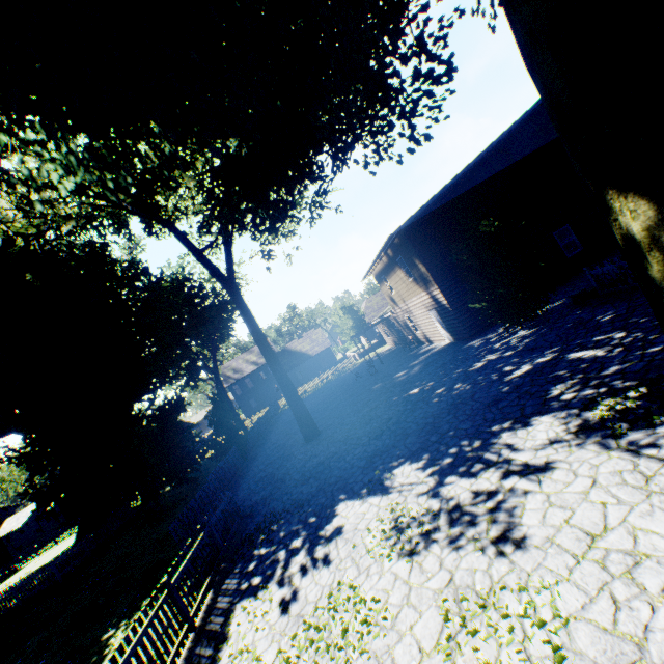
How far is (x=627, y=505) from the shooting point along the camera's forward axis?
166 inches

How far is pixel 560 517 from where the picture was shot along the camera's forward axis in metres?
4.60

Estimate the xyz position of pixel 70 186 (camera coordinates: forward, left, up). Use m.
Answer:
(8.45, 6.66, 3.71)

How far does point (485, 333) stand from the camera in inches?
679

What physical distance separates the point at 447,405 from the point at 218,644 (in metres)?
8.29

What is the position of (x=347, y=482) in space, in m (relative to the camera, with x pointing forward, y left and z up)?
(9.66, -0.44, -4.39)

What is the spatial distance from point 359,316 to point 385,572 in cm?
4037

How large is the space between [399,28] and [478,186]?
40.3 ft

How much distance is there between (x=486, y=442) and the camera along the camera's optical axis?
24.5ft

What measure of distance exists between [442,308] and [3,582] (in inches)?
2089

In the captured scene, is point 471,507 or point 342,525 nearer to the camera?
point 471,507

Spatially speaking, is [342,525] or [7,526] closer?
[342,525]

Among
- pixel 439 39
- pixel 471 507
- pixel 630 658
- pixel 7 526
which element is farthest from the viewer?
pixel 7 526

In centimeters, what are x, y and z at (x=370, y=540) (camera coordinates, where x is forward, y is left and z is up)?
(646, -76, -405)

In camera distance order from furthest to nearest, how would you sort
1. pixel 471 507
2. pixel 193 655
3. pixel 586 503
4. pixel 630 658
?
pixel 193 655
pixel 471 507
pixel 586 503
pixel 630 658

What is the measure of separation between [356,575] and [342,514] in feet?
7.51

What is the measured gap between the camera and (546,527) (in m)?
4.57

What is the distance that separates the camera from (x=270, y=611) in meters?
6.23

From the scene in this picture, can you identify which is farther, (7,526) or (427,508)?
(7,526)

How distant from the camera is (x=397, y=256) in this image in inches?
803

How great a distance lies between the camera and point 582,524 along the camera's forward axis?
4.32 meters

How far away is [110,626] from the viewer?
9.72 meters

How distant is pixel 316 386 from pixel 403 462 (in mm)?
33493
